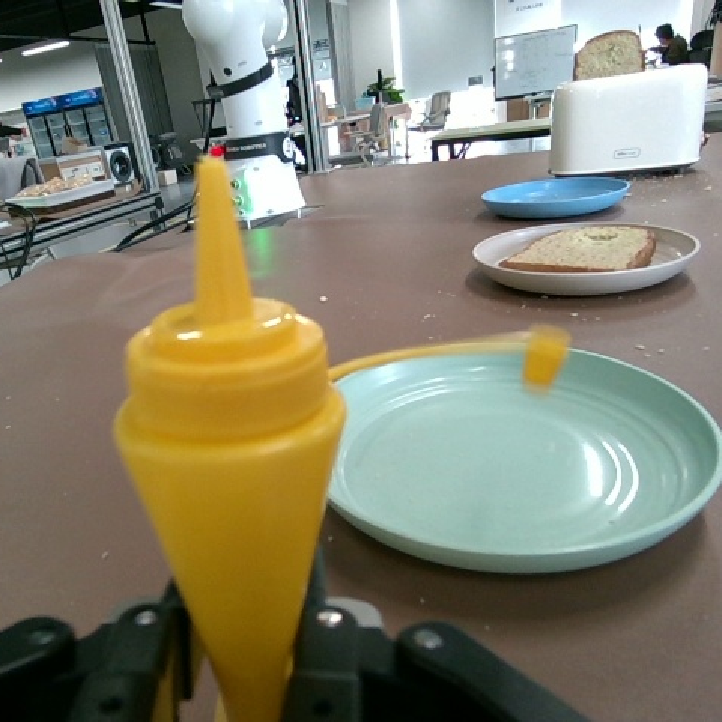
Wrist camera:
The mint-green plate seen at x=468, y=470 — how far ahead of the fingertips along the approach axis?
13.3 cm.
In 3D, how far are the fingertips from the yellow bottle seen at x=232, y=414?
9.3 cm.
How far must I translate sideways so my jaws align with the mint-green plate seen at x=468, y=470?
10.1 cm right.
